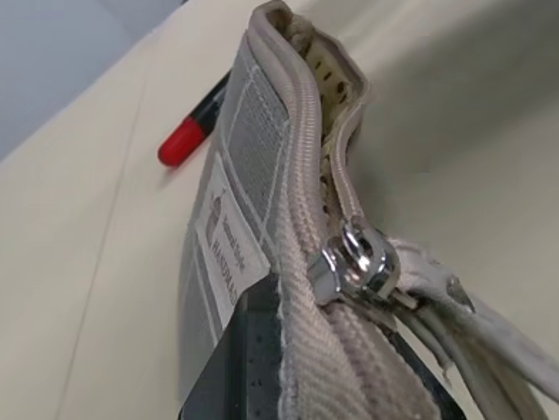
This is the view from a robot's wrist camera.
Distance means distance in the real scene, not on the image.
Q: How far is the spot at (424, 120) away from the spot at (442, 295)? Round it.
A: Close to 16 cm.
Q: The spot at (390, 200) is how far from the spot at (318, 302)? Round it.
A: Estimated: 14 cm.
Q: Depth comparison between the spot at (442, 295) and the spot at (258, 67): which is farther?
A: The spot at (258, 67) is further away.
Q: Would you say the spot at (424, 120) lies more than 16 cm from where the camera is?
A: yep
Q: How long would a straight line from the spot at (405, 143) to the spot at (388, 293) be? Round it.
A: Looks like 16 cm.
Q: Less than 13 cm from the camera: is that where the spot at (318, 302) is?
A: yep
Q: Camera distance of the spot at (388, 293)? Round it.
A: It's about 7 cm away.
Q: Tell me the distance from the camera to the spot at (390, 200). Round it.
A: Approximately 20 cm.
